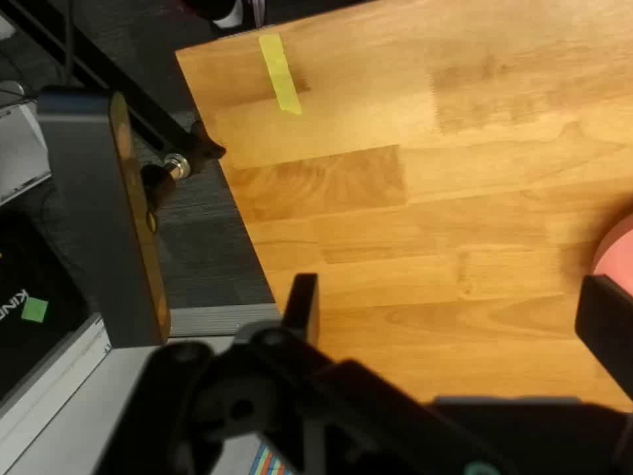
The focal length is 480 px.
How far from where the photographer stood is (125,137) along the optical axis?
0.27 metres

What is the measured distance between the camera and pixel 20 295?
5.597 feet

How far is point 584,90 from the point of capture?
18.04 inches

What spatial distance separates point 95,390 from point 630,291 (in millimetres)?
1790

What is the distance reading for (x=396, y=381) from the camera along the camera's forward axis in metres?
0.75

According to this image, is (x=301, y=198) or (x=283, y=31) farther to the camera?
(x=301, y=198)

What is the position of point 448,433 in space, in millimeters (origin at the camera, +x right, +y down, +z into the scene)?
(20, 31, 74)

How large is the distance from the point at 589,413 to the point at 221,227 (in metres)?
1.59

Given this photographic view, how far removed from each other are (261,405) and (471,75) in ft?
1.48

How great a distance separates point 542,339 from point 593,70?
35.3cm

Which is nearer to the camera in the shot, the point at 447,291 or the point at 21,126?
the point at 447,291

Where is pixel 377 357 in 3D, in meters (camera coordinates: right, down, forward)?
(0.093, 0.183, 0.730)

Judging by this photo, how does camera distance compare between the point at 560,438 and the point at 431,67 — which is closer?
the point at 560,438

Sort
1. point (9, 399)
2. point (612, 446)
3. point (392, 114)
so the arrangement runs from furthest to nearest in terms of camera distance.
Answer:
point (9, 399) → point (392, 114) → point (612, 446)

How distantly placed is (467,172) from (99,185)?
1.292 ft

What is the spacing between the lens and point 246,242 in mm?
1639

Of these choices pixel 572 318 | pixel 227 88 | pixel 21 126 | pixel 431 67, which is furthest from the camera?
pixel 21 126

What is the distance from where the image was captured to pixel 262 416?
117 mm

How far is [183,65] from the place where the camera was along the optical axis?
1.840 feet

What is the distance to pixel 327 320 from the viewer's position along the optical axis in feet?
2.35

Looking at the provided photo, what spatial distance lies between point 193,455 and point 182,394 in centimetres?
1.2

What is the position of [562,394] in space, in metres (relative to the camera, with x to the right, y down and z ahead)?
(0.356, 0.227, 0.672)

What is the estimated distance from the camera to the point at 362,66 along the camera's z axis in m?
0.51
